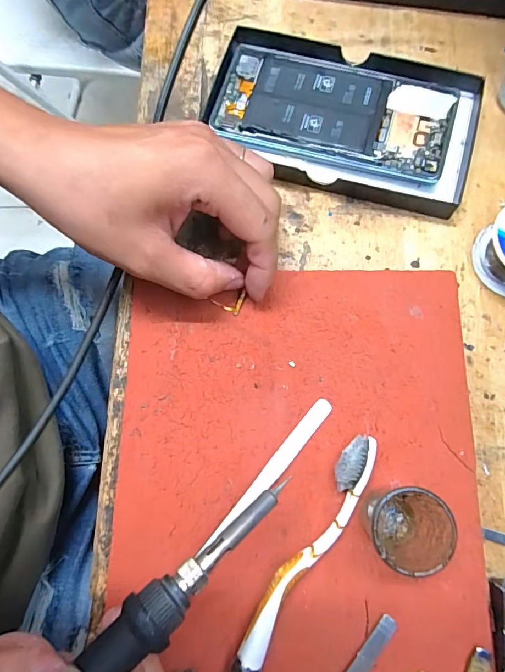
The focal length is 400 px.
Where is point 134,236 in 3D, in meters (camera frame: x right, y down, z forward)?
(-0.057, -0.048, 0.201)

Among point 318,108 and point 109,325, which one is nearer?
point 318,108

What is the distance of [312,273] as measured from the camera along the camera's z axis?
0.841 feet

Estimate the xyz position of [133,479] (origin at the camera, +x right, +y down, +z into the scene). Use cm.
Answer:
(-6.9, 8.4, 23.0)

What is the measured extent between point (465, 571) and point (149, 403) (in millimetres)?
198

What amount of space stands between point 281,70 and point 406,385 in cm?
23.2

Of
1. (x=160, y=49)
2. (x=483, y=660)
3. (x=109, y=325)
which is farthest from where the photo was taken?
(x=109, y=325)

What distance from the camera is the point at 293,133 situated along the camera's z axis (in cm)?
27.4

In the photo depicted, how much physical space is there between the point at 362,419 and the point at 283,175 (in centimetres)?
16.7

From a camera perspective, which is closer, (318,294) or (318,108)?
(318,294)

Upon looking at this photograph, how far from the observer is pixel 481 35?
11.70 inches

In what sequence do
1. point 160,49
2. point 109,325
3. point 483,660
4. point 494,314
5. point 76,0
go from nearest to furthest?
point 483,660, point 494,314, point 160,49, point 109,325, point 76,0

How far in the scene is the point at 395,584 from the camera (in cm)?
20.3

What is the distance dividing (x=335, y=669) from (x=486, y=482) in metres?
0.129

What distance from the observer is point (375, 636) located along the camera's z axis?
19.6 cm

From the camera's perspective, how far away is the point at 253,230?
207 millimetres

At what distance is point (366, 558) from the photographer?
0.207m

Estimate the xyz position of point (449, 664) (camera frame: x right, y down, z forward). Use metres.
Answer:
(0.100, 0.167, 0.190)

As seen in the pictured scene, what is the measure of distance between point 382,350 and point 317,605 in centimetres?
14.6

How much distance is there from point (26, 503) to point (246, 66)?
0.363 m

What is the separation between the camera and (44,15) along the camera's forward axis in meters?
0.795

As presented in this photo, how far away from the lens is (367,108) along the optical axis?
0.272 metres

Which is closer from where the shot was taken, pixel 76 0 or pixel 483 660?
pixel 483 660
